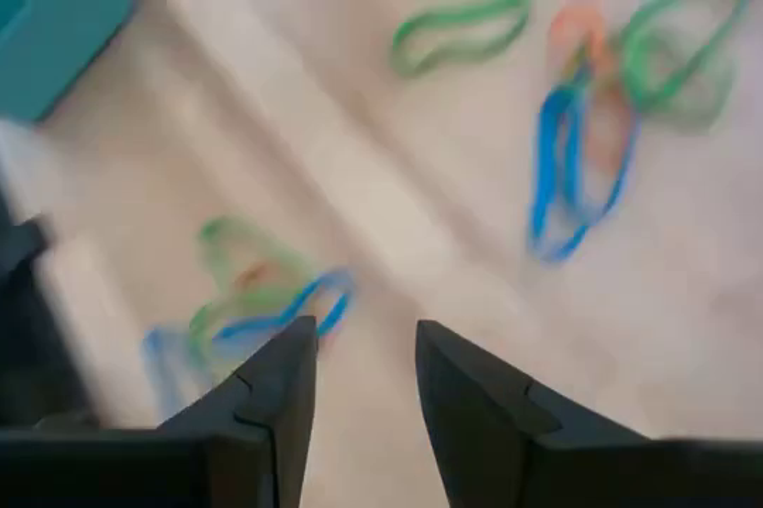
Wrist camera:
[request] After a 30 centimetres push forward along its pointing axis, is the end effector still shy of the glossy teal basket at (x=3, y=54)? (Y/N)
[reply] N
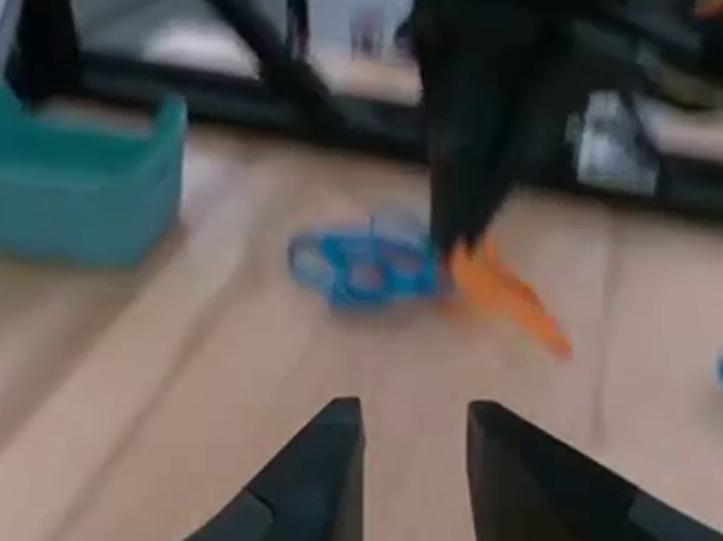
[request] After a 30 centimetres push forward along its pointing axis, is the end effector still shy of the teal basket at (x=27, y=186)? (Y/N)
[reply] N
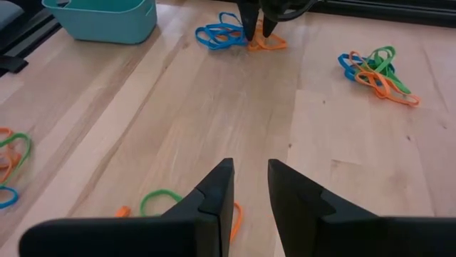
[request] After a 20 centimetres push forward along its pointing axis, is the end effector still shy of the teal basket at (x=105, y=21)? (Y/N)
[reply] Y
